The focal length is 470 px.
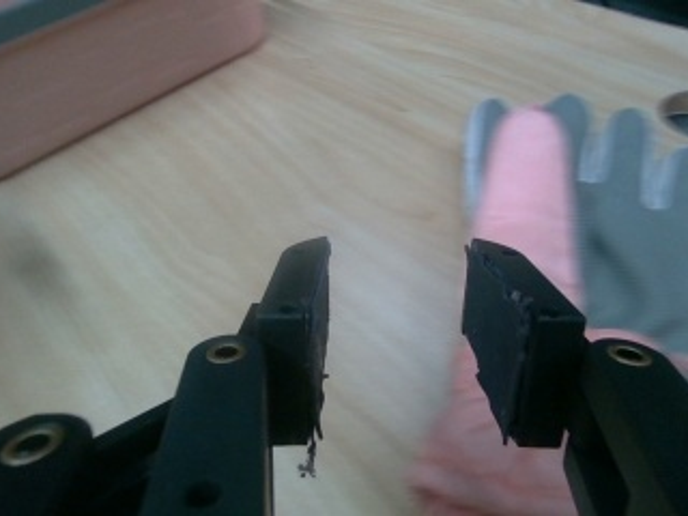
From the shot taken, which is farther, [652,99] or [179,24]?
[179,24]

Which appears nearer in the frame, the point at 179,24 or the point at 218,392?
the point at 218,392

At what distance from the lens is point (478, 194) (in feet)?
0.709

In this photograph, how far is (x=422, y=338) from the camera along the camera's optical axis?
20.0cm

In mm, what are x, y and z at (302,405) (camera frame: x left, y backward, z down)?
(7, -76, 24)

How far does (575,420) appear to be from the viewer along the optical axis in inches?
2.83

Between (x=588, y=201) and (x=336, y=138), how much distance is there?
0.507 ft

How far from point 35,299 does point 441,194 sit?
0.719 ft

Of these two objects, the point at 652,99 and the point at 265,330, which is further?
the point at 652,99

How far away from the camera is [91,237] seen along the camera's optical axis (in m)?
0.266

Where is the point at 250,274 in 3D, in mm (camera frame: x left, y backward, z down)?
(47, -234, 8)

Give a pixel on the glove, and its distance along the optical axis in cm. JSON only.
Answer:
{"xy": [639, 203], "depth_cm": 19.3}

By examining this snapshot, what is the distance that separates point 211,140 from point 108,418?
0.598ft

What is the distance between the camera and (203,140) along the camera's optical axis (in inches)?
12.16

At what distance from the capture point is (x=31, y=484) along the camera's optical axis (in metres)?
0.049

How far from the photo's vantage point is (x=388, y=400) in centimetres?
18.6

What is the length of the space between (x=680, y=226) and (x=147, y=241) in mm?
253

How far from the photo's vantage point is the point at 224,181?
281mm
